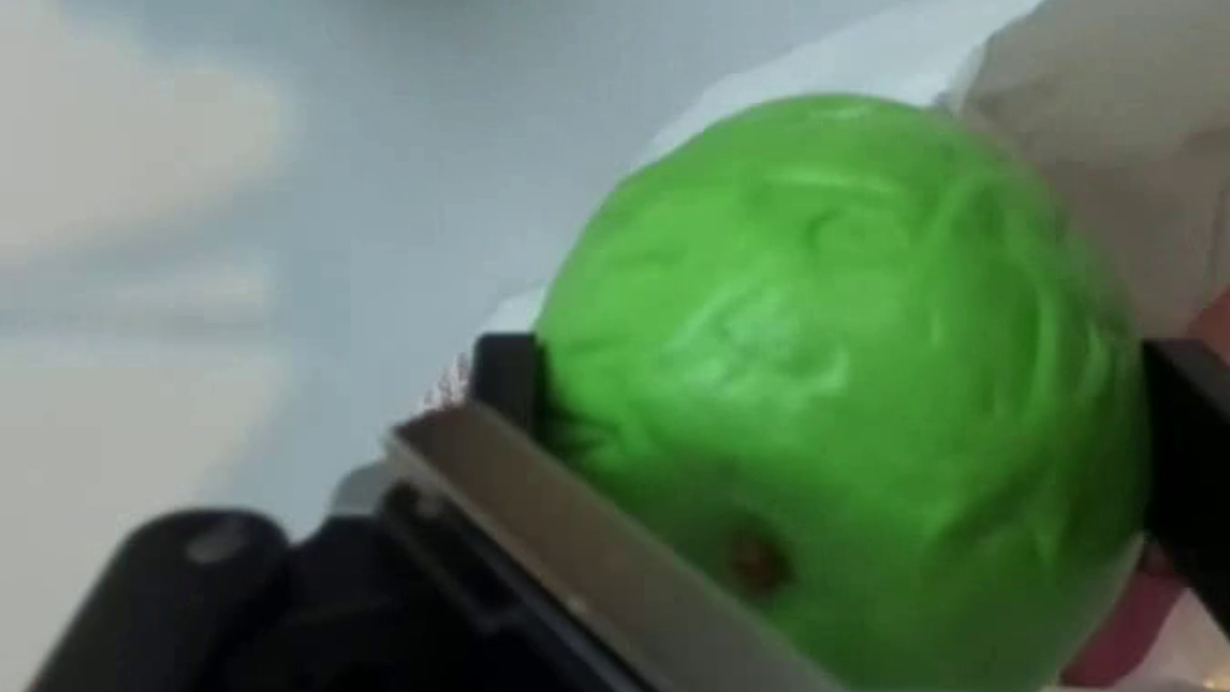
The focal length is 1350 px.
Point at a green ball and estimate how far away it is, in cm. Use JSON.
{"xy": [843, 349], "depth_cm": 12.9}
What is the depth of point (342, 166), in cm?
34.4
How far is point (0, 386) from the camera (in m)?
0.36
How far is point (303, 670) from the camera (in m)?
0.10
